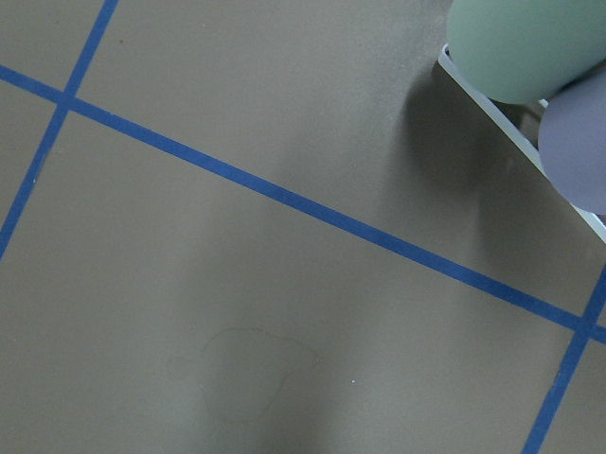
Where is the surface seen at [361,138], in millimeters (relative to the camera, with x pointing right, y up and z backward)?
(40, 61, -304)

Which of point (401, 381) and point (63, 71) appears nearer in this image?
point (401, 381)

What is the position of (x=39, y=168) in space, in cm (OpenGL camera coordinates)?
(-19.6, 4.2, -32.4)

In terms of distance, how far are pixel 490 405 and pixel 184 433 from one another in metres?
0.21

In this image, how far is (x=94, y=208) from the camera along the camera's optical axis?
319mm

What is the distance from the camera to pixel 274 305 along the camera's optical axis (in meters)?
0.30

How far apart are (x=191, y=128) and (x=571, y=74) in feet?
0.77

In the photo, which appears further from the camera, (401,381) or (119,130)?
(119,130)

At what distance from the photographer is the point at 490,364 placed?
291 millimetres

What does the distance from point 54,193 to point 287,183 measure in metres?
0.17

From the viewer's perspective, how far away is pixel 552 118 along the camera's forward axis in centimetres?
22.5

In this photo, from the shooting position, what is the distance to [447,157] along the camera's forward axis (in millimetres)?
299

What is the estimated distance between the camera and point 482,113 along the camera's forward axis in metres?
0.30

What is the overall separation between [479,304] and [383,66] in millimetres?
176

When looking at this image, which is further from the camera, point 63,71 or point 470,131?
point 63,71

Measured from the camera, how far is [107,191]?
31.9cm

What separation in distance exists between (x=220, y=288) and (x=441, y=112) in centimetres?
19.7

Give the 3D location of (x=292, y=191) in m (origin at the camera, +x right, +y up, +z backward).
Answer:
(-0.008, 0.024, -0.307)

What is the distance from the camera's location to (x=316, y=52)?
30.9cm

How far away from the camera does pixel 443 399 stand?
293 mm

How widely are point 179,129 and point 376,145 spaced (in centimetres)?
14.1
